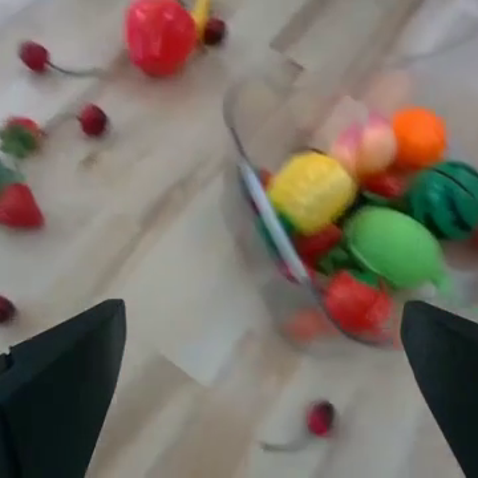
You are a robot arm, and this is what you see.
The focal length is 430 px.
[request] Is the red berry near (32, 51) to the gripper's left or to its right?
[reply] left
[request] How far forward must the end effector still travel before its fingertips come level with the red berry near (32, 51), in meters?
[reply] roughly 0.274 m
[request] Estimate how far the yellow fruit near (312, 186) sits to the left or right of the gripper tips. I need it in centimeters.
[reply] 4.4 cm right
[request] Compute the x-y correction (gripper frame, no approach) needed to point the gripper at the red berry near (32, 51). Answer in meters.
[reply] 0.166 m left, 0.083 m up
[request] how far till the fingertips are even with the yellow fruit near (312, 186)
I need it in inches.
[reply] roughly 6.8 in
